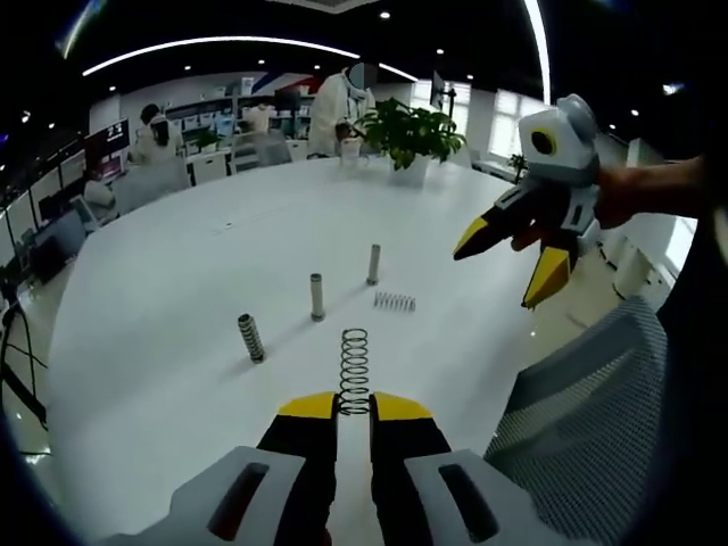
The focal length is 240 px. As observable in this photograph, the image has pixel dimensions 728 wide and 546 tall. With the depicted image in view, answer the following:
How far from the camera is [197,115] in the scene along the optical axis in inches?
127.76

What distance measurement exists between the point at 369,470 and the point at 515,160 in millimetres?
4287

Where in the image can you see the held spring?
[354, 370]

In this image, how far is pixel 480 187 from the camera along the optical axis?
3.446 ft

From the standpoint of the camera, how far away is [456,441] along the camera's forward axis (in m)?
0.166

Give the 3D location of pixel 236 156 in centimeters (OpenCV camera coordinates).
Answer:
(-146.3, -153.0, 232.1)

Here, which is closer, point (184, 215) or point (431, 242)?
point (431, 242)

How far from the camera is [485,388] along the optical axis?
21.0 cm

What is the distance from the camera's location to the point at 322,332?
26.2 centimetres

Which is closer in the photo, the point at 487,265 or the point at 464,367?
the point at 464,367

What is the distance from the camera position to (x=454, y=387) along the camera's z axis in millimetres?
213

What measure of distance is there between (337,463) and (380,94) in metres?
7.097

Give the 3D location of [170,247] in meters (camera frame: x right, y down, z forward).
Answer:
(-0.401, -0.078, 0.394)

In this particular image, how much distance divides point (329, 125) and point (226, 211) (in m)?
1.117

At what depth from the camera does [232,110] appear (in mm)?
3701

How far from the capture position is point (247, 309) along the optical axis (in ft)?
0.914

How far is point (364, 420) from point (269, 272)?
0.827 feet

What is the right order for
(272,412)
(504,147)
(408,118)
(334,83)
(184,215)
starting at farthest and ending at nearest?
1. (504,147)
2. (334,83)
3. (408,118)
4. (184,215)
5. (272,412)
